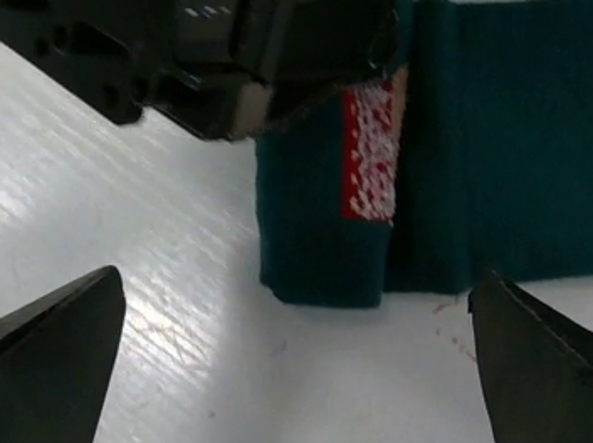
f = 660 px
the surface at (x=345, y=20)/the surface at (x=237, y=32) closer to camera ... The surface at (x=237, y=32)
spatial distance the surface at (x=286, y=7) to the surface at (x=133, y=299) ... 5.3 inches
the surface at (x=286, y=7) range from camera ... 3.7 inches
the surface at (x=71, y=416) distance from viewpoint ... 4.8 inches
